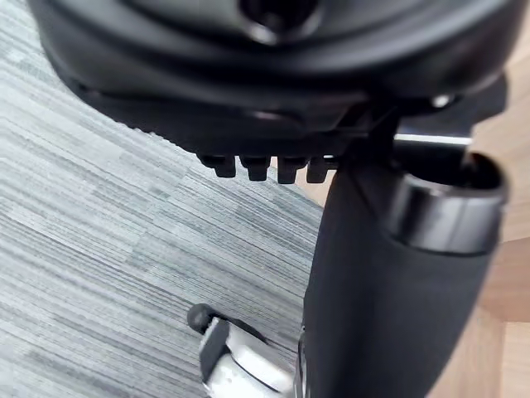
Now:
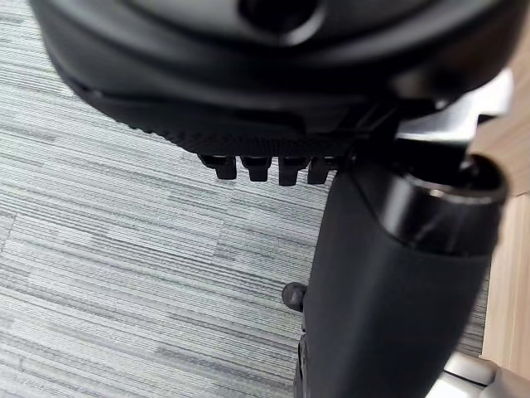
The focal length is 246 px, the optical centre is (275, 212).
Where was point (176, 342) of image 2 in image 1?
[54, 349]
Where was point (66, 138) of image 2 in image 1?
[0, 104]
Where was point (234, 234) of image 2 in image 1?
[154, 245]
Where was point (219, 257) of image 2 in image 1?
[130, 265]
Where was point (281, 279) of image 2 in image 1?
[190, 298]
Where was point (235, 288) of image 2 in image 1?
[139, 300]
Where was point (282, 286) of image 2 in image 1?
[190, 306]
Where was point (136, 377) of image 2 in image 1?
out of view
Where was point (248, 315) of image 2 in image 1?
[145, 331]
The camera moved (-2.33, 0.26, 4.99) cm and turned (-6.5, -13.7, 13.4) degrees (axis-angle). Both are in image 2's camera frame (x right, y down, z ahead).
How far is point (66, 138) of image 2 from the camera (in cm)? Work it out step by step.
Same point in image 1: (0, 104)
Lens distortion: too large to triangulate
Depth by eye ≈ 61.5 cm
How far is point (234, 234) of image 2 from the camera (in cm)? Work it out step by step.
Same point in image 1: (154, 245)
Lens distortion: small
With the camera's turn undone = (154, 245) rotated by (6.5, 13.7, -13.4) degrees = (228, 234)
Disparity in x = 228 − 234 = -6 px, too small to triangulate
Depth by eye ≈ 56.6 cm
